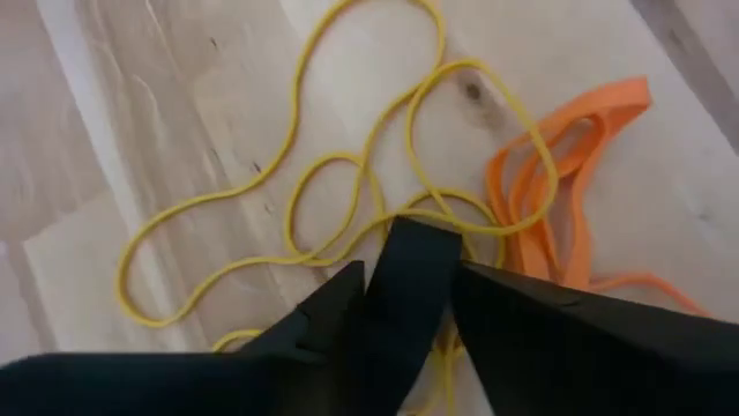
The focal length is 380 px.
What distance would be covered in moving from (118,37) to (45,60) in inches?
1.33

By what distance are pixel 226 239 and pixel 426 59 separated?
0.288 ft

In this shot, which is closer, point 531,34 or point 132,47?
point 531,34

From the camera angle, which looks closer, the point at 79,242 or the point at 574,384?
the point at 574,384

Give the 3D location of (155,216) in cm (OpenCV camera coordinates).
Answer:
(-7.6, 0.2, 13.2)

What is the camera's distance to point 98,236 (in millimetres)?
136

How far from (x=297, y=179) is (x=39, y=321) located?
0.113m

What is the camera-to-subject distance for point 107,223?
13.5 cm

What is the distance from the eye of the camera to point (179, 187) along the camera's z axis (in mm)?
131

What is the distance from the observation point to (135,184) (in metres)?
0.134

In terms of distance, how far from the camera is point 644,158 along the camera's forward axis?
10.3 centimetres

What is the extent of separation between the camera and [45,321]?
0.138 meters

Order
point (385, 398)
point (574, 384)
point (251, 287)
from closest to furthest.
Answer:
point (574, 384) < point (385, 398) < point (251, 287)

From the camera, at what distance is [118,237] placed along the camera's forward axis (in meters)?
0.134

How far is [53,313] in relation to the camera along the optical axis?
13.7 centimetres

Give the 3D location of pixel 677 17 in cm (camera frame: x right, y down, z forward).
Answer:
(8.6, -5.4, 10.4)

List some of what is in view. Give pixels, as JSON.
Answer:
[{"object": "black band", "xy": [407, 260]}]

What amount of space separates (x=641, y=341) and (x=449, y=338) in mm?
68
